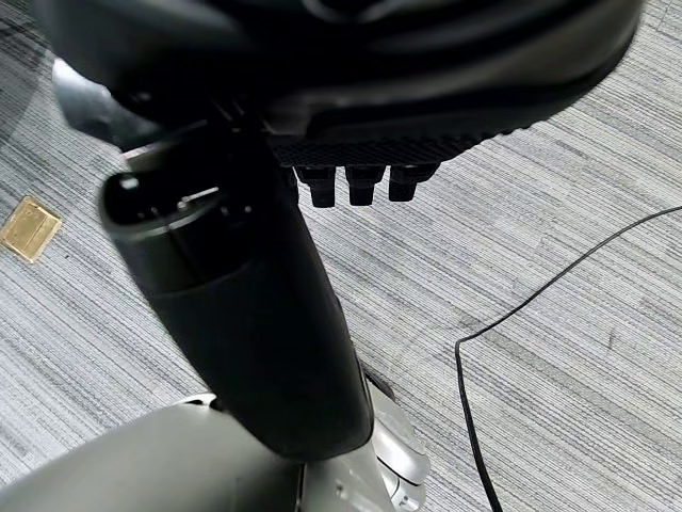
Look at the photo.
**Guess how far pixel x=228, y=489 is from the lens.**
About 81 mm

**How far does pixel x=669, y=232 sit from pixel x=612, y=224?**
About 105 mm

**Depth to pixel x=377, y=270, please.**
About 628 mm

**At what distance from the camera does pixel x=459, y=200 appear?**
About 642 mm

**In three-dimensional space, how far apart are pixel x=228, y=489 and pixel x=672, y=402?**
About 788 mm

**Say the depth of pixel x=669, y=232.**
About 597 mm

